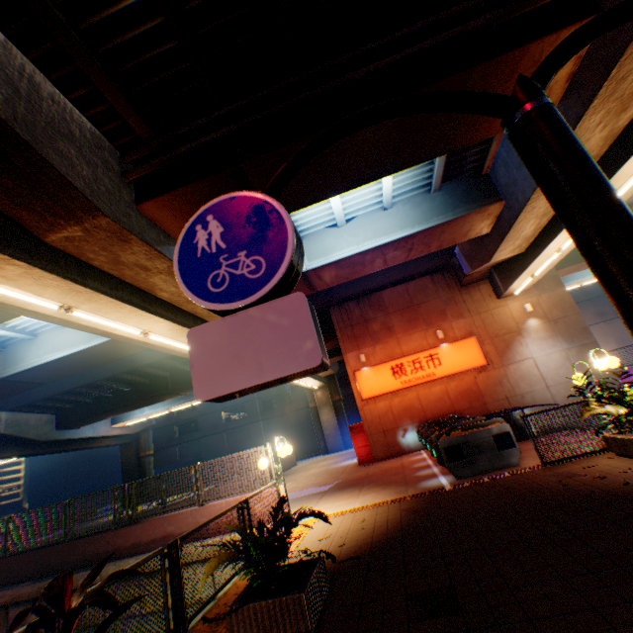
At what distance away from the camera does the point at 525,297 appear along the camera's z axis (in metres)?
16.9

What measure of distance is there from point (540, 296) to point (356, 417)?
94.3ft

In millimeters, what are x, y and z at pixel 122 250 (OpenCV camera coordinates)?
(-4253, -1439, 6926)

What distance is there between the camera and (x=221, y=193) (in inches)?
285

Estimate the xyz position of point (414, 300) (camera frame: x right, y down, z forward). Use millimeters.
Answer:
(5660, -939, 18203)

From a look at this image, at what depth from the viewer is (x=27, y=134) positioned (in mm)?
4793

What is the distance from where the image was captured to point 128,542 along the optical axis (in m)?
10.1

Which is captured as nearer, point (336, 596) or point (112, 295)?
point (336, 596)

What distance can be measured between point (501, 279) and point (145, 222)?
621 inches

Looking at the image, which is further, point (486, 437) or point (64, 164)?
point (486, 437)

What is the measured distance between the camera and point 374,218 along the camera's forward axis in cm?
1166

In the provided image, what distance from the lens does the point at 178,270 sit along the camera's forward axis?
1.37 meters

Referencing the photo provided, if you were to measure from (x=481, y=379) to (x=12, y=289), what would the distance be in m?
18.0

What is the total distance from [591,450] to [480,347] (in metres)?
9.57

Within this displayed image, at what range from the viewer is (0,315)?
9391 millimetres

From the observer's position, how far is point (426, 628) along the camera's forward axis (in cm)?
328

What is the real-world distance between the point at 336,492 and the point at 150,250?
390 inches

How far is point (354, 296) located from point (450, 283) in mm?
5654

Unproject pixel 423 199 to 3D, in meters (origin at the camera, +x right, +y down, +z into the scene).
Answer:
(3.87, -4.23, 11.42)

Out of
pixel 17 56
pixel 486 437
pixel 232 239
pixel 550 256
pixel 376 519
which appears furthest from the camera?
pixel 550 256

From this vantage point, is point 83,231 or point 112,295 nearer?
point 83,231

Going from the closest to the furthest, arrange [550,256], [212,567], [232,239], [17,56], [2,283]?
[232,239] → [212,567] → [17,56] → [2,283] → [550,256]

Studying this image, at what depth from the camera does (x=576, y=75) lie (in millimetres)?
6543
